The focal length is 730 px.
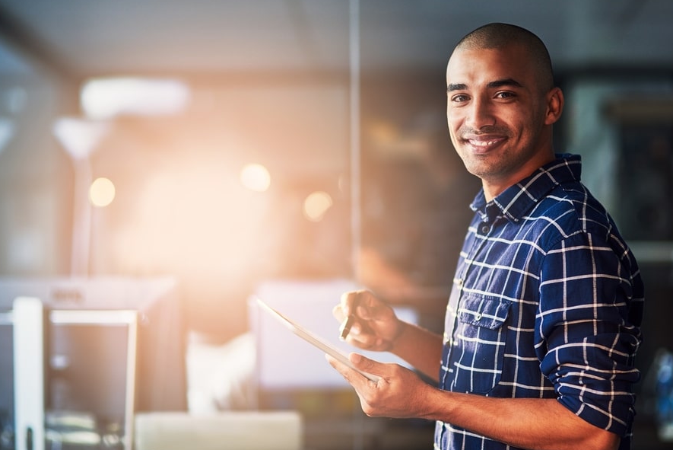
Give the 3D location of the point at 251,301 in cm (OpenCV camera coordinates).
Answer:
(-28, 25, 242)

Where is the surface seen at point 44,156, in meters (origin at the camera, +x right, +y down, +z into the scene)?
(-2.06, -0.48, 5.19)

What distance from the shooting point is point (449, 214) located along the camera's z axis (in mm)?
4582

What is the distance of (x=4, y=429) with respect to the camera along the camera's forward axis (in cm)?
215

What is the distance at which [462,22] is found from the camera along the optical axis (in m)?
4.33

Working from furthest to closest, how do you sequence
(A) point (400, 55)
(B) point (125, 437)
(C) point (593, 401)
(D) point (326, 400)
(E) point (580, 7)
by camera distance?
(A) point (400, 55), (E) point (580, 7), (D) point (326, 400), (B) point (125, 437), (C) point (593, 401)

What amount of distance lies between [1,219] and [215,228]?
4.92ft

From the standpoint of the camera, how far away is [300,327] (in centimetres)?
114

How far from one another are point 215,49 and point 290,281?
1561mm

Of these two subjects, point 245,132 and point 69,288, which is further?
point 245,132

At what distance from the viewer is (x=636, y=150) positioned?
4664 mm

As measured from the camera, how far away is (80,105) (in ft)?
16.7

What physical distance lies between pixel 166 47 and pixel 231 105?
2.04 ft

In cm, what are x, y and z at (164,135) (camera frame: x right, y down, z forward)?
(-122, -64, 522)

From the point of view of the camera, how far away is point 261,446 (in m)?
1.92

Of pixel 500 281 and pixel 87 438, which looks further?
pixel 87 438

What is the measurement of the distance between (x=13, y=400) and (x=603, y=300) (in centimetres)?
150

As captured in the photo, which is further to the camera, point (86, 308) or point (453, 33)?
point (453, 33)

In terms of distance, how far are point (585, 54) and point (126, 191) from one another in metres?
3.30

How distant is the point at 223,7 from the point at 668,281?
2753 millimetres

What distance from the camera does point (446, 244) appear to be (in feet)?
14.9

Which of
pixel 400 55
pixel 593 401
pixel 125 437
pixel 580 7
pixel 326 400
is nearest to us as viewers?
pixel 593 401

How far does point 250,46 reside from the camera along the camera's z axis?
4659 millimetres
